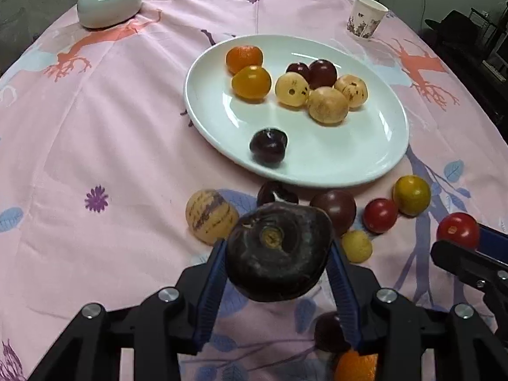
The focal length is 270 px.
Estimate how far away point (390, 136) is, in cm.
29.1
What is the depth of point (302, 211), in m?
0.115
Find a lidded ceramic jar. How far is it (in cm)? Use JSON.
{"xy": [108, 1], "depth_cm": 34.0}
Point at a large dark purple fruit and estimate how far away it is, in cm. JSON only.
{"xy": [278, 251], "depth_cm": 10.4}
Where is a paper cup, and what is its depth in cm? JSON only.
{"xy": [367, 16], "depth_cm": 42.7}
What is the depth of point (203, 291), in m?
0.082
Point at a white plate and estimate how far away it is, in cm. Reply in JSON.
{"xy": [364, 160], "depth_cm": 27.2}
